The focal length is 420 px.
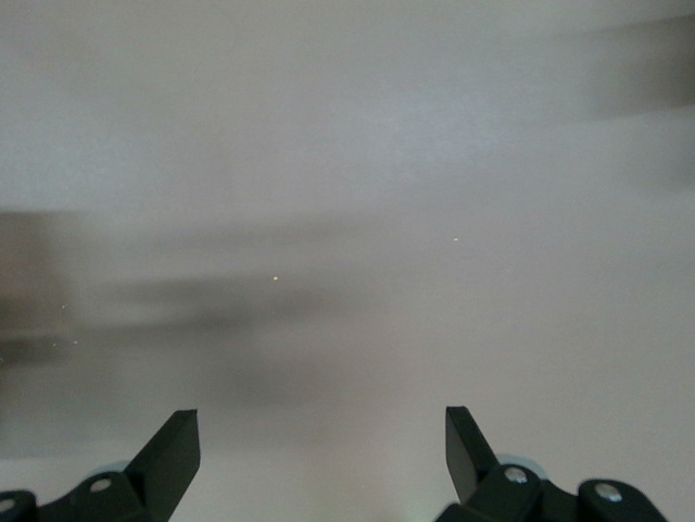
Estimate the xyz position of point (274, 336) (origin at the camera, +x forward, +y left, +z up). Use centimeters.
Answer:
(59.0, 10.7, -10.3)

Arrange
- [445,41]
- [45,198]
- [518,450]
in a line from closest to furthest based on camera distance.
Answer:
[445,41] < [45,198] < [518,450]

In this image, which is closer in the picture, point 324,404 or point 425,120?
point 425,120

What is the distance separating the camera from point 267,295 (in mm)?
577

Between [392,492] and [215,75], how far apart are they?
0.64m

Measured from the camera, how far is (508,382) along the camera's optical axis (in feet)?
1.94

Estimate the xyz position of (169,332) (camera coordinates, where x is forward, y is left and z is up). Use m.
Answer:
(0.595, 0.256, -0.099)

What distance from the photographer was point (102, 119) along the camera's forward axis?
534 mm

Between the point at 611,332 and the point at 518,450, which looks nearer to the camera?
the point at 611,332

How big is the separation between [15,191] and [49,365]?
254mm

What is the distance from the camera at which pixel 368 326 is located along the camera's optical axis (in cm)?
58.1

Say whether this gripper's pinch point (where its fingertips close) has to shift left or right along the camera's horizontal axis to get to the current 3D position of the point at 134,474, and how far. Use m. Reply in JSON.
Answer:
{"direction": "left", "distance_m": 0.048}

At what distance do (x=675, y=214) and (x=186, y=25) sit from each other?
65.5 centimetres

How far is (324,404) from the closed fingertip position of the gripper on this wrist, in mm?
470

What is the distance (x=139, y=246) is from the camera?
569 mm

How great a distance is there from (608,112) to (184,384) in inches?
26.48

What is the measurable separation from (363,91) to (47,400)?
0.64m

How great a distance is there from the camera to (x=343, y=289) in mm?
571

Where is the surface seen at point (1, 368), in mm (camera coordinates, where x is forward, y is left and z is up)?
(619, 518, -156)

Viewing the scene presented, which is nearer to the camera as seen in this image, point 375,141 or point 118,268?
point 375,141

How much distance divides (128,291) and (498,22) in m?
0.59

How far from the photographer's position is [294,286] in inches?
22.54

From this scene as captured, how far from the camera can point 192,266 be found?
1.878ft

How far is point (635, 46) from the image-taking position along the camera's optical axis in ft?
1.61

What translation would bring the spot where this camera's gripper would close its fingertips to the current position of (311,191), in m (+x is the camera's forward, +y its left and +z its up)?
(0.380, 0.040, 0.151)

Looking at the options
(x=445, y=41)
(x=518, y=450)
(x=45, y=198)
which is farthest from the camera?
(x=518, y=450)

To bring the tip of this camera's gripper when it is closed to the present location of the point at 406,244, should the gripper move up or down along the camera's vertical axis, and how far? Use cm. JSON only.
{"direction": "up", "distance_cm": 8.4}
